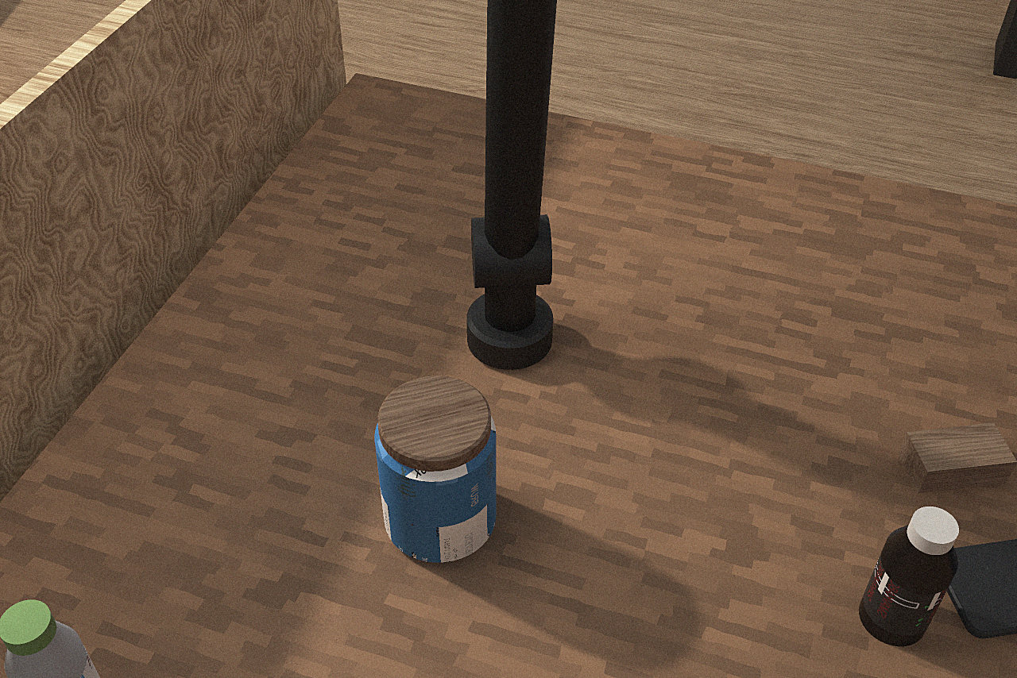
Input: What depth does the camera see the bottle at (910, 578) at (metres)?
Output: 0.751 m
Input: How far away does the block at (957, 457) sit from the point where this was shot (metres)?
Output: 0.893 m
Input: Tell me: the spot at (984, 595) or the spot at (798, 66), which is nearer the camera?
Output: the spot at (984, 595)
